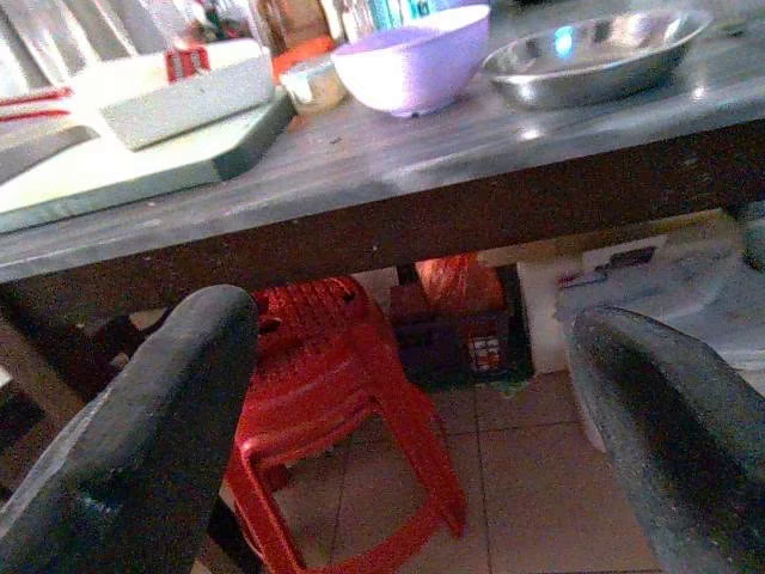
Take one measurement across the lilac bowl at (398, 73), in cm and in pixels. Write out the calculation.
True span ≈ 11.4 cm
Edge pixels: (349, 90), (486, 45)
Span in pixels = √((486 - 349)² + (90 - 45)²) = 144 px
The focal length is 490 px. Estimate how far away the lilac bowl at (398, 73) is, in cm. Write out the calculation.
Depth = focal length · true span / span in pixels = 490 · 11.4 / 144 = 38.8 cm
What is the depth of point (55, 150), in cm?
57.4
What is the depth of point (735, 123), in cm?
27.4
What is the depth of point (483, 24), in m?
0.36
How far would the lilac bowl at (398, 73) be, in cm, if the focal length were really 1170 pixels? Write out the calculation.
Depth = focal length · true span / span in pixels = 1170 · 11.4 / 144 = 92.6 cm
